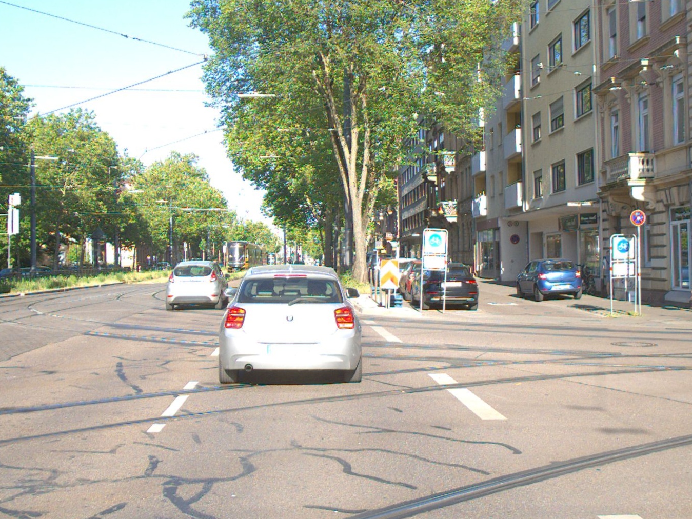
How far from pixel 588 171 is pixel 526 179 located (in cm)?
821

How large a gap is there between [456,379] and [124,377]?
14.1ft

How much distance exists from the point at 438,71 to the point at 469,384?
31.5m

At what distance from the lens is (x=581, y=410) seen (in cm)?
839

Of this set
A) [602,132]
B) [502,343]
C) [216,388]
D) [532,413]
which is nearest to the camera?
[532,413]

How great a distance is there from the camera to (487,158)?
177 feet

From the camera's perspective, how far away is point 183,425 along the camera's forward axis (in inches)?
298

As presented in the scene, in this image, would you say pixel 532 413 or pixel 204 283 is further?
pixel 204 283

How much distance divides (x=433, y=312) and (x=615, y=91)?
12513 millimetres

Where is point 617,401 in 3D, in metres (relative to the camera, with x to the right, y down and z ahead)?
(2.86, 1.42, 8.83)

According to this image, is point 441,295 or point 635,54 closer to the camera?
point 441,295

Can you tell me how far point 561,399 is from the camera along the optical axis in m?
8.90

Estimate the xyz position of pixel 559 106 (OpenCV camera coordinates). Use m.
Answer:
(9.95, -6.77, 38.65)

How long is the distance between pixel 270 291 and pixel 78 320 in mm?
12479

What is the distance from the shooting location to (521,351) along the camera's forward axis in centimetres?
1362

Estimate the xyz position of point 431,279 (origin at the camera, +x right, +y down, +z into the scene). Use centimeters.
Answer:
(263, 58, 2566)

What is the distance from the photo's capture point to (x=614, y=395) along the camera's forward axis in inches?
362

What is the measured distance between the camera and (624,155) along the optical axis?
2816 cm

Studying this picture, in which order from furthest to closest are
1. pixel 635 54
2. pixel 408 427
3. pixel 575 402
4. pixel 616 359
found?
pixel 635 54 → pixel 616 359 → pixel 575 402 → pixel 408 427

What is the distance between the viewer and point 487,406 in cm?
851

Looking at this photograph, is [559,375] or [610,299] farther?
[610,299]

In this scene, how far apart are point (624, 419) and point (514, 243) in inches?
1731

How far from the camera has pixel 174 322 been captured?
19.8 meters
